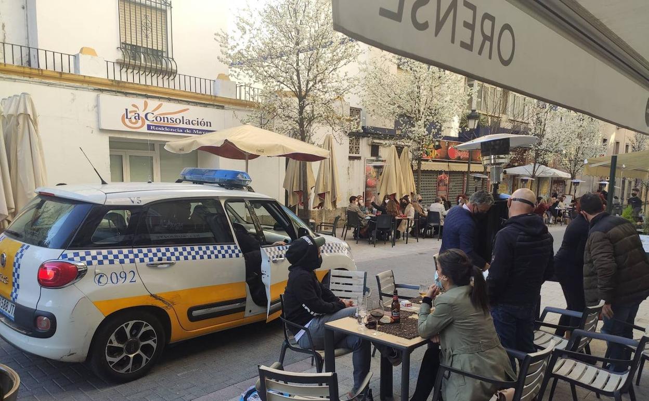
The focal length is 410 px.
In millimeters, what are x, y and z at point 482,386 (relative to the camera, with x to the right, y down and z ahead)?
(1087, 1277, 2803)

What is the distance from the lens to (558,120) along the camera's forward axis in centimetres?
2320

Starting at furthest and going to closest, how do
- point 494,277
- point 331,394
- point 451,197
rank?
1. point 451,197
2. point 494,277
3. point 331,394

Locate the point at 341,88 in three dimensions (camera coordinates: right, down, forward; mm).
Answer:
(554, -3546, 12938)

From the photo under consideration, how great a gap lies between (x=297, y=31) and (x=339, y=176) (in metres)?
6.40

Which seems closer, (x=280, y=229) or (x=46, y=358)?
(x=46, y=358)

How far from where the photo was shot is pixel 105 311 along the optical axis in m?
3.74

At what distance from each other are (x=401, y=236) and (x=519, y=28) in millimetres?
12991

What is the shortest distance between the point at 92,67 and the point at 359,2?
10723mm

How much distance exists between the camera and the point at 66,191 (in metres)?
4.14

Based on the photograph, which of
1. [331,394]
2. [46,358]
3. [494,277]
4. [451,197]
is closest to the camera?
[331,394]

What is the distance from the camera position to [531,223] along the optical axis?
3.55 metres

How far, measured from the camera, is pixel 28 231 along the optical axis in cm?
399

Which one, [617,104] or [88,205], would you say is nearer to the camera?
[617,104]

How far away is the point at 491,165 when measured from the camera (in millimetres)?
6363

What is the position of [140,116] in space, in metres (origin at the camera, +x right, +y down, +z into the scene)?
(-4.78, -2.16, 10.55)

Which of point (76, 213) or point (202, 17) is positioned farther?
point (202, 17)

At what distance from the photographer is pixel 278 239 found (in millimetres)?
5711

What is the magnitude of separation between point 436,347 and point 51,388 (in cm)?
351

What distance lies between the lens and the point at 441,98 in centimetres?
1619

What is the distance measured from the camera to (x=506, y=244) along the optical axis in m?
3.50

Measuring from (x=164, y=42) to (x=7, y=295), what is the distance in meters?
9.40

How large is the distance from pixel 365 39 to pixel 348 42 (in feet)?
38.7
